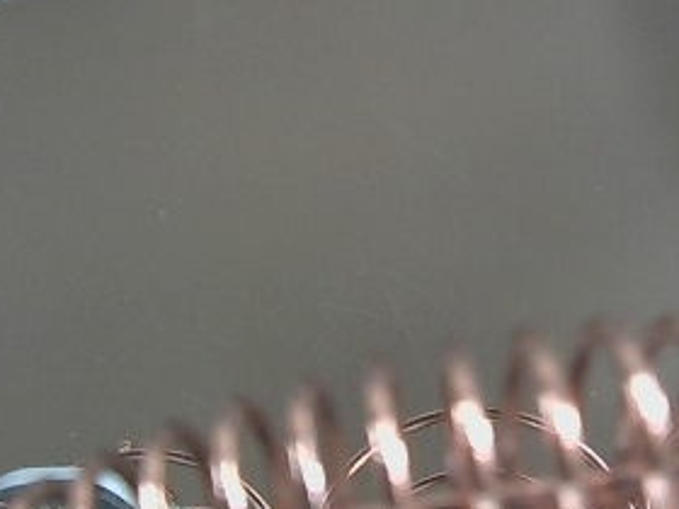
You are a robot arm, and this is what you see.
Distance of the spot at pixel <185, 391> from the lens? Roughly is fine.

431mm

how far away is the spot at pixel <609, 396> from the camera in this shot
Roughly is fine.

412mm

nearer the camera? the spot at pixel <510, 10> or the spot at pixel <600, 430>

the spot at pixel <600, 430>

Quick check: how far is the spot at pixel <185, 391> from the spot at pixel <37, 204>? Roughly is fine.

109mm

So how far is the spot at pixel <391, 197> from the spot at pixel <510, 10>? Roughly is fine.

109mm

